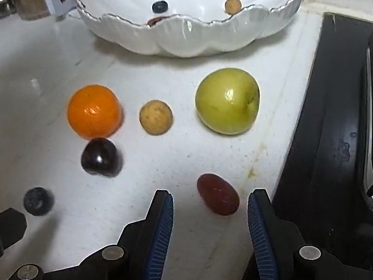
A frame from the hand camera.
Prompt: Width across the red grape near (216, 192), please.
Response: The real-world width of the red grape near (216, 192) is close to 2.1 centimeters.

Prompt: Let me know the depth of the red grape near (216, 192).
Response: In camera coordinates, the red grape near (216, 192) has a depth of 17.3 centimeters.

